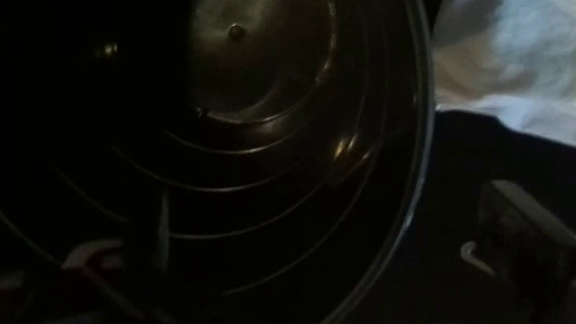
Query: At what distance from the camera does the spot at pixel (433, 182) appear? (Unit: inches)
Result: 19.9 in
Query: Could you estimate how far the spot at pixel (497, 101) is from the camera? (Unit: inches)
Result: 17.0 in
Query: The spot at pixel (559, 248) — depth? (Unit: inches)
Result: 5.3 in
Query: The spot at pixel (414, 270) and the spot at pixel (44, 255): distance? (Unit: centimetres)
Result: 32.9 cm
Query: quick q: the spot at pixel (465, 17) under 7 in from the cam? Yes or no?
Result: no
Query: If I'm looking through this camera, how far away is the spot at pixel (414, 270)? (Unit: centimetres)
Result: 53.6 cm
